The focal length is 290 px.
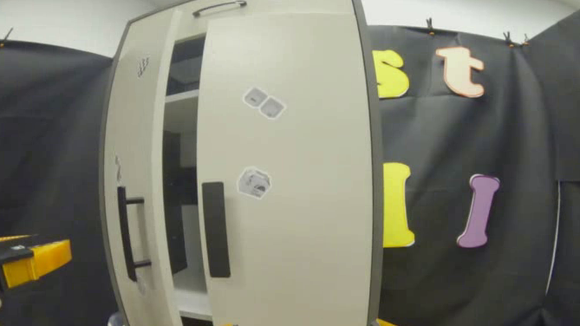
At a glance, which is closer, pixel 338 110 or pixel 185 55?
pixel 338 110

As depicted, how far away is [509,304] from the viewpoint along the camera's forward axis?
2.338 feet

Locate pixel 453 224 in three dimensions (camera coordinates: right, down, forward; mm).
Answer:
(575, 218, 827)

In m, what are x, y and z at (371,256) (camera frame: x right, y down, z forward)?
(0.120, 0.151, 0.371)

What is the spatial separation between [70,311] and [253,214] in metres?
1.22

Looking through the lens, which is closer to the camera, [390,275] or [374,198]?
[374,198]

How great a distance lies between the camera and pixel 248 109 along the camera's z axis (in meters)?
0.41

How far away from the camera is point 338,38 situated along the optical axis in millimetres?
408

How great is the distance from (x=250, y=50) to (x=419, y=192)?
0.74 m

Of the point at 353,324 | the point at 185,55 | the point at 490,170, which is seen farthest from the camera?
the point at 490,170

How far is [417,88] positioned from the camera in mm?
908

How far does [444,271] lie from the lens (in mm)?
816

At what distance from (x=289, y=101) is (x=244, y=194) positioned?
0.17 m

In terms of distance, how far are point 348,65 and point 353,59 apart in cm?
1.5

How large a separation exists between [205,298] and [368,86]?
558mm

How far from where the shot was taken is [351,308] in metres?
0.36

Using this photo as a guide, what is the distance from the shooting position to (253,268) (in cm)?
37.9

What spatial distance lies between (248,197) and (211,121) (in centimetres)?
14.1

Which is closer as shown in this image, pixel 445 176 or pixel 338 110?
pixel 338 110

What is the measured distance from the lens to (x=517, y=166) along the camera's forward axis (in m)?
0.78

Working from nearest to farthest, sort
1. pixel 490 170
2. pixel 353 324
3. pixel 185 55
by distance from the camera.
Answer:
1. pixel 353 324
2. pixel 185 55
3. pixel 490 170

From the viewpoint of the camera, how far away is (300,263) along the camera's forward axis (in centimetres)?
37.7

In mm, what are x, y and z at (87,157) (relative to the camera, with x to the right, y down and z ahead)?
(-879, -84, 980)
